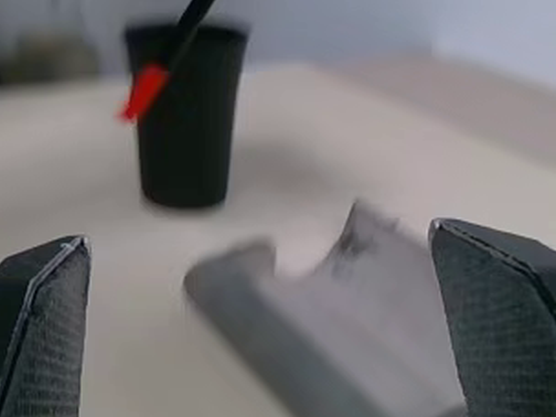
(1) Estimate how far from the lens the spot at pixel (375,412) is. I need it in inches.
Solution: The spot at pixel (375,412) sits about 11.1 inches away.
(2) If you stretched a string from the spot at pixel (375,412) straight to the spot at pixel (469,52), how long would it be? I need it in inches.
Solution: About 24.9 inches.
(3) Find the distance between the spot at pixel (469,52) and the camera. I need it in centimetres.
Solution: That's 83.4 centimetres.
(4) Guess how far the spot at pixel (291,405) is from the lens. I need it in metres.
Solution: I'd say 0.300 metres.
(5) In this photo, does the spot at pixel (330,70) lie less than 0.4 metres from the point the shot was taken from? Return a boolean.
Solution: false
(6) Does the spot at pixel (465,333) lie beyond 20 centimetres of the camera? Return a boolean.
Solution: false
